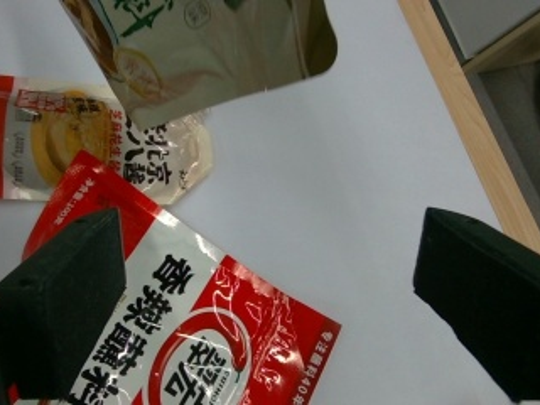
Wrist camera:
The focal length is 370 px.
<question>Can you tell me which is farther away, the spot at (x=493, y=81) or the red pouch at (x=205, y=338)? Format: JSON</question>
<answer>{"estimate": "spot at (x=493, y=81)"}</answer>
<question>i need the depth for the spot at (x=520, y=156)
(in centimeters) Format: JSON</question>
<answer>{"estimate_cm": 149.0}</answer>
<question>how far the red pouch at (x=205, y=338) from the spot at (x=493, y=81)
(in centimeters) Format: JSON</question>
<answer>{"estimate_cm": 171.8}</answer>
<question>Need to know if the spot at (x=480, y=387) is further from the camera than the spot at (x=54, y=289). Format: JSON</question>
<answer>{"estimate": true}</answer>
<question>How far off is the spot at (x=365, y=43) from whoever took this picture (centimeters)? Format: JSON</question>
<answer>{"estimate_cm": 40.1}</answer>
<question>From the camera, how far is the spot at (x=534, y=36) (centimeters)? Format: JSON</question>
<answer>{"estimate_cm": 133.5}</answer>
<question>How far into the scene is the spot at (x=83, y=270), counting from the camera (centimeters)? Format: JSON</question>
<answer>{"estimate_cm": 7.2}</answer>
